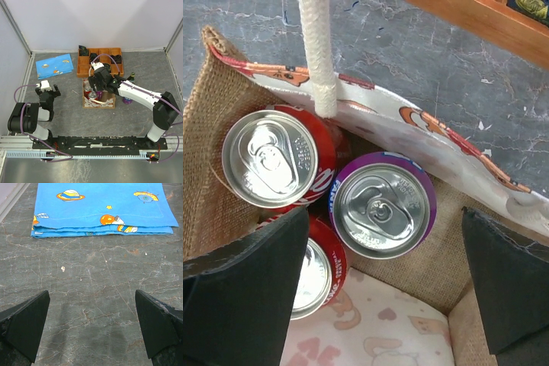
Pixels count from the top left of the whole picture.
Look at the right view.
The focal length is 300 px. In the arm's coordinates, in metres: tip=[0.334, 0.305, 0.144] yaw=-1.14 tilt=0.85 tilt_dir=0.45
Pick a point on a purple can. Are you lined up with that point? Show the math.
Purple can: at (383, 206)
Going straight down, the gripper lands at: (385, 213)
Offset right in the image ≈ -0.001 m
Offset up in the image ≈ 0.004 m
Image right, in the arm's axes = (cos(yaw), sin(yaw)) = (cos(-1.14), sin(-1.14)) = (0.418, -0.909)
Image up, in the arm's axes = (-sin(yaw), cos(yaw)) = (0.909, 0.418)
Move = offset right * image right + offset up * image up = -0.001 * (0.418, -0.909) + 0.004 * (0.909, 0.418) = (0.003, 0.003) m
Goal = tip + move = (0.334, 0.305) + (0.003, 0.003) = (0.337, 0.308) m
Distance to move = sqrt(0.003^2 + 0.003^2) = 0.004 m
Lined up (within 0.02 m)? 0.004 < 0.02, so yes
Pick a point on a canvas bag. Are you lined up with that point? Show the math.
Canvas bag: at (396, 126)
Going straight down, the gripper lands at: (385, 213)
Offset right in the image ≈ 0.006 m
Offset up in the image ≈ 0.048 m
Image right, in the arm's axes = (cos(yaw), sin(yaw)) = (cos(-1.14), sin(-1.14)) = (0.418, -0.909)
Image up, in the arm's axes = (-sin(yaw), cos(yaw)) = (0.909, 0.418)
Move = offset right * image right + offset up * image up = 0.006 * (0.418, -0.909) + 0.048 * (0.909, 0.418) = (0.046, 0.015) m
Goal = tip + move = (0.334, 0.305) + (0.046, 0.015) = (0.380, 0.320) m
Distance to move = sqrt(0.046^2 + 0.015^2) = 0.048 m
Lined up (within 0.02 m)? 0.048 >= 0.02, so no
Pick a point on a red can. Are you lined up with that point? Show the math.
Red can: at (271, 159)
Going straight down, the gripper lands at: (385, 213)
Offset right in the image ≈ -0.061 m
Offset up in the image ≈ 0.029 m
Image right, in the arm's axes = (cos(yaw), sin(yaw)) = (cos(-1.14), sin(-1.14)) = (0.418, -0.909)
Image up, in the arm's axes = (-sin(yaw), cos(yaw)) = (0.909, 0.418)
Move = offset right * image right + offset up * image up = -0.061 * (0.418, -0.909) + 0.029 * (0.909, 0.418) = (0.001, 0.068) m
Goal = tip + move = (0.334, 0.305) + (0.001, 0.068) = (0.335, 0.373) m
Distance to move = sqrt(0.001^2 + 0.068^2) = 0.068 m
Lined up (within 0.02 m)? 0.068 >= 0.02, so no
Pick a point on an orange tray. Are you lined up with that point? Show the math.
Orange tray: at (510, 30)
Going straight down, the gripper lands at: (385, 213)
Offset right in the image ≈ 0.096 m
Offset up in the image ≈ 0.132 m
Image right, in the arm's axes = (cos(yaw), sin(yaw)) = (cos(-1.14), sin(-1.14)) = (0.418, -0.909)
Image up, in the arm's axes = (-sin(yaw), cos(yaw)) = (0.909, 0.418)
Move = offset right * image right + offset up * image up = 0.096 * (0.418, -0.909) + 0.132 * (0.909, 0.418) = (0.160, -0.032) m
Goal = tip + move = (0.334, 0.305) + (0.160, -0.032) = (0.494, 0.273) m
Distance to move = sqrt(0.160^2 + (-0.032)^2) = 0.163 m
Lined up (within 0.02 m)? 0.163 >= 0.02, so no
